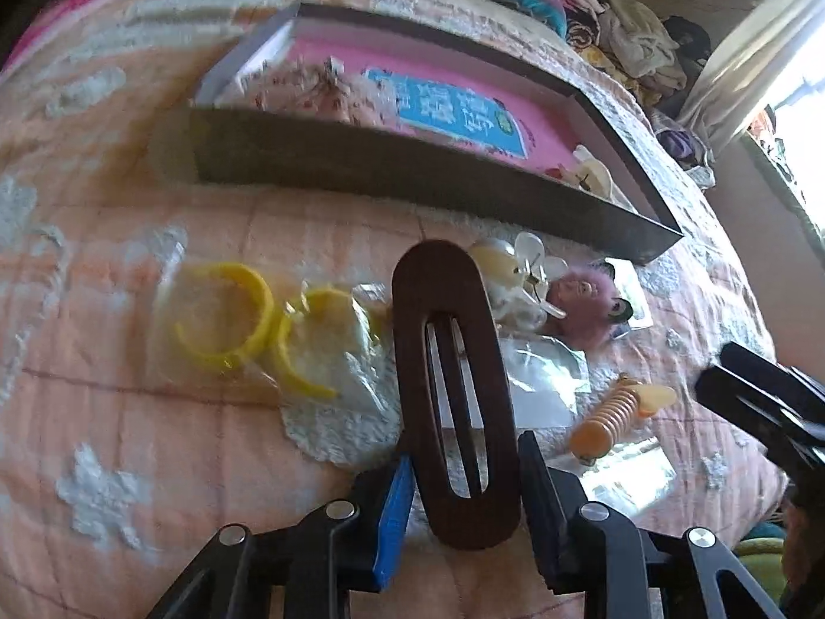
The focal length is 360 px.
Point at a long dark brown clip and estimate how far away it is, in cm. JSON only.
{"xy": [441, 302], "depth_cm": 11.3}
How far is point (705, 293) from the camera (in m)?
0.292
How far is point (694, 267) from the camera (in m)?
0.309
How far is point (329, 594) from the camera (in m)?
0.052
